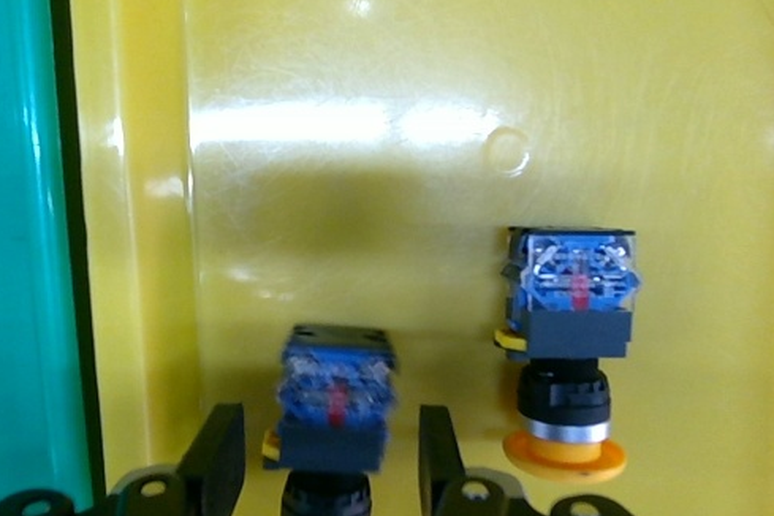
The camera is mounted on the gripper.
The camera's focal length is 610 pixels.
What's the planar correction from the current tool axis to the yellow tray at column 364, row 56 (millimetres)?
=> 8 mm right / 108 mm up
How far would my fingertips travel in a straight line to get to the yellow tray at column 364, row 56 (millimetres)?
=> 121 mm
